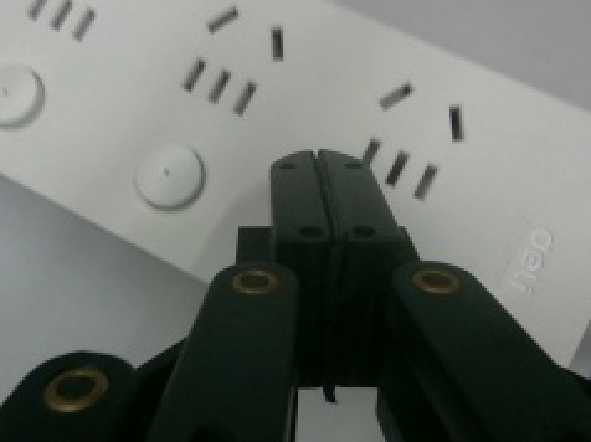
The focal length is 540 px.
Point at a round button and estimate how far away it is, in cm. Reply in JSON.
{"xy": [170, 175], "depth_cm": 11.3}
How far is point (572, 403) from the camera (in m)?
0.06
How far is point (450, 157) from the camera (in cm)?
11.0
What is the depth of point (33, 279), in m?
0.14
